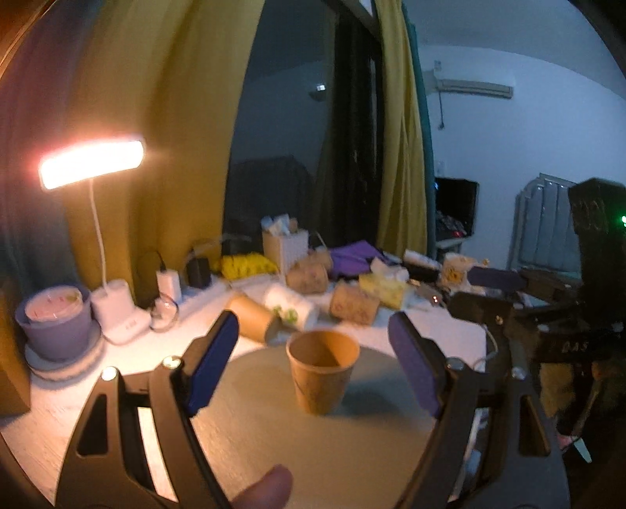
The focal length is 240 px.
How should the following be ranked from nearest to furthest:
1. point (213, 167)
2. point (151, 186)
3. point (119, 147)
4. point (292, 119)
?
point (119, 147), point (151, 186), point (213, 167), point (292, 119)

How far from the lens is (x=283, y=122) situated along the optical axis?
0.911 m

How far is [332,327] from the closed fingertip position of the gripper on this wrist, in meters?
0.306

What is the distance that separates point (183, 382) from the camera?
0.065 meters

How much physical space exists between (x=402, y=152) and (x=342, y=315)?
1.065 metres

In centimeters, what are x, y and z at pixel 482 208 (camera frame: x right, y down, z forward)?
(154.8, -40.5, 172.2)

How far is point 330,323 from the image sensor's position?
0.429 m

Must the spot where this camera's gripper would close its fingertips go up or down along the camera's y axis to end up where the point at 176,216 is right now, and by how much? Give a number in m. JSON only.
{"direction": "up", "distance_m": 0.110}

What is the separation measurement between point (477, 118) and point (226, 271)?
7.988ft

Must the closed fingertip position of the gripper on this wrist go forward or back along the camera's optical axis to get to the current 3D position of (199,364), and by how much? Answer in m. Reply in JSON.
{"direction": "back", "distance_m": 0.058}

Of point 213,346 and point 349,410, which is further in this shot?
point 349,410

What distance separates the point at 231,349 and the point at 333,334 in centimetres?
17.5

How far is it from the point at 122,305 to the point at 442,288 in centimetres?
71.1

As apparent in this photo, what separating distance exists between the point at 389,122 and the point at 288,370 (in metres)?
1.225

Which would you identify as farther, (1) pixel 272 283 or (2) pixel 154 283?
(1) pixel 272 283

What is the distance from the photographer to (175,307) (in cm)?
39.3

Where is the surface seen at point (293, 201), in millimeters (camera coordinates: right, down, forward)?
(-76, -231, 1046)

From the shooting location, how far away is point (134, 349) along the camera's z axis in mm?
288

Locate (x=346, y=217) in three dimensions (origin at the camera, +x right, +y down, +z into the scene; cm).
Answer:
(18.9, -19.1, 126.5)

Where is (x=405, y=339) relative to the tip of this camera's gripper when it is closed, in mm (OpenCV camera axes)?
(41, 2, -37)

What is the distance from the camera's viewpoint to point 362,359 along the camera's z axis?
327 mm

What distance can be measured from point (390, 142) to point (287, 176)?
57.9 cm

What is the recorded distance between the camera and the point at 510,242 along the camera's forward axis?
1.656 m

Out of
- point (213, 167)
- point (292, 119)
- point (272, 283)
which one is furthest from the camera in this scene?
point (292, 119)

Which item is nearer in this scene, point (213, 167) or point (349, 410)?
point (349, 410)

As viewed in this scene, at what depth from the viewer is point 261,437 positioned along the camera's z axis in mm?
190

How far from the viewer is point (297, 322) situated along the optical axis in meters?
0.382
